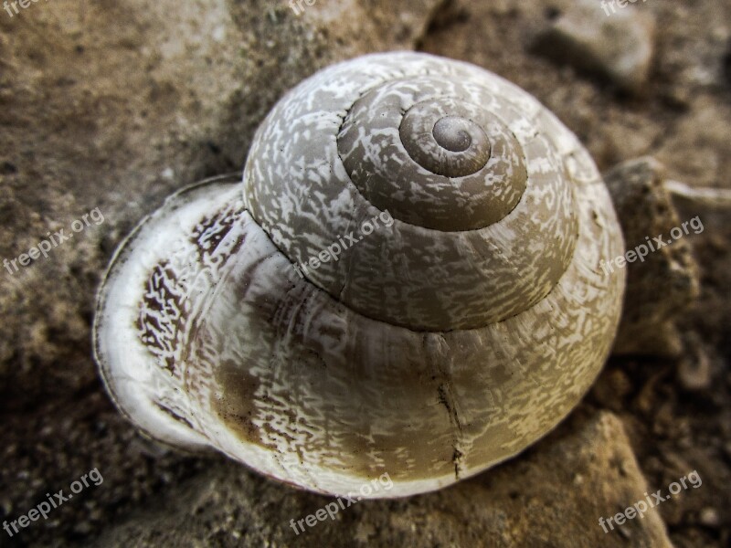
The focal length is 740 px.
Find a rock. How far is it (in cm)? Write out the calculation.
Position in the image: (657, 267)
Edge pixels: (642, 159), (659, 354)
Size in the image = sqrt((659 - 642)**2 + (354 - 159)**2) = 196 px
Physical size ~ 1.5 cm
Depth = focal length * physical size / size in the image = 740 * 1.5 / 196 = 5.7 cm
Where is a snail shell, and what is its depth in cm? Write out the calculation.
Position in the image: (391, 298)
Edge pixels: (106, 382), (607, 199)
Size in the image = sqrt((607 - 106)**2 + (382 - 199)**2) = 533 px
Physical size ~ 2.8 cm
Depth = focal length * physical size / size in the image = 740 * 2.8 / 533 = 3.9 cm
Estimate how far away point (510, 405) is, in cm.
4.1
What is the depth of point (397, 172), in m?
0.037
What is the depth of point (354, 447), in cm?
4.0
